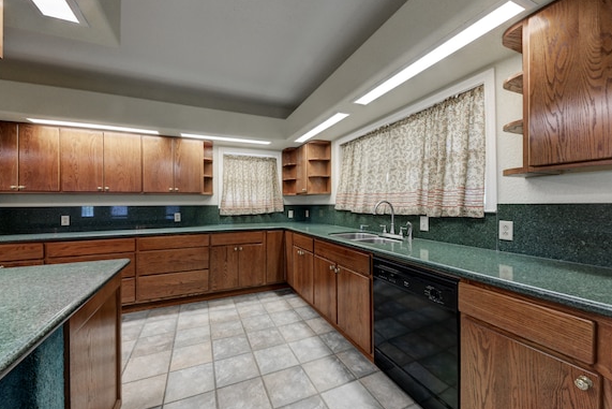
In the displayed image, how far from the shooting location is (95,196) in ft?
10.4

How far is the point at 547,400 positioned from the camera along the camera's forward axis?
97 centimetres

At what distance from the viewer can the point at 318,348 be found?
2.16m

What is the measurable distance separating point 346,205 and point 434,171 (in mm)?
1356

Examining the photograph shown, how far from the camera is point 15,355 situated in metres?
0.59

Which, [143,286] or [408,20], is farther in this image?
[143,286]

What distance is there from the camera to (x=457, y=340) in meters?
1.29

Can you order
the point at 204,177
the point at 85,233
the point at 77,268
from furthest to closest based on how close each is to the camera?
1. the point at 204,177
2. the point at 85,233
3. the point at 77,268

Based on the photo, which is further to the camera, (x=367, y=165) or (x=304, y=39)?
(x=367, y=165)

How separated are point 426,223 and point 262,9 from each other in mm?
2208

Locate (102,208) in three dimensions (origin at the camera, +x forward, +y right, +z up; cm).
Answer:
(320, -265, -6)

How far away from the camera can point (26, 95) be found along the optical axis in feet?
7.98

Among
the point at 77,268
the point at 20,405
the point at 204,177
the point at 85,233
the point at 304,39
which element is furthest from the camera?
the point at 204,177

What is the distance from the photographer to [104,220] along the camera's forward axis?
320cm

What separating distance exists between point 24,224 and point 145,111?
197 cm

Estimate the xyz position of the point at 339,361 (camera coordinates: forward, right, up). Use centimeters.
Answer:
(199, 26, -125)

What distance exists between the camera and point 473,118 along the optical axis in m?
1.90

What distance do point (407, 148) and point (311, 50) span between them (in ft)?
4.32

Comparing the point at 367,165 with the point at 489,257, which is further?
the point at 367,165

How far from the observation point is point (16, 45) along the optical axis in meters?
2.26

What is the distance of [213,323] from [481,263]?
2.47 m

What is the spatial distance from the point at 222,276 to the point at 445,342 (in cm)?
267

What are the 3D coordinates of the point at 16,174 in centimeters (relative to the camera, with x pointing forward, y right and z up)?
(268, -317, 33)
